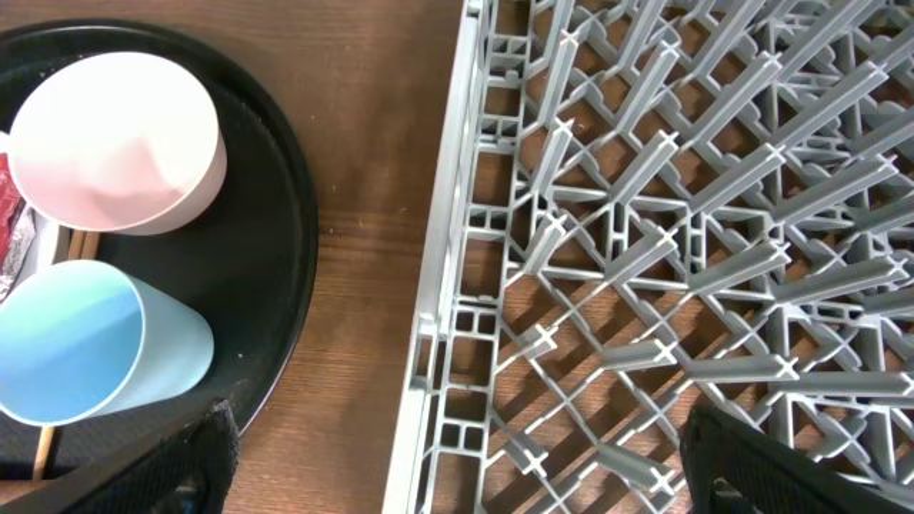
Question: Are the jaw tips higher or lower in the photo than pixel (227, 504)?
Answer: higher

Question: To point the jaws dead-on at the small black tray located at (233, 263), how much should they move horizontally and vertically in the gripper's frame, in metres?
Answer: 0.151 m left and 0.064 m down

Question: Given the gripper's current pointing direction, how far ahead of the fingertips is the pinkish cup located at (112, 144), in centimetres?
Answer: about 25.5 cm

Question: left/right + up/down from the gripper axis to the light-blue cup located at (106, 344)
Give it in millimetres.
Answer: 205 mm left and 88 mm down

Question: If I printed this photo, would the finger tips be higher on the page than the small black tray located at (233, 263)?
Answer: no

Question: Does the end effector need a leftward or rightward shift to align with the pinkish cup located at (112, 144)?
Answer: left

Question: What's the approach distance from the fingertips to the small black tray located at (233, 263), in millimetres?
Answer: about 210 mm

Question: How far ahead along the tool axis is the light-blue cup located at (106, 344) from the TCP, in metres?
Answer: about 0.150 m

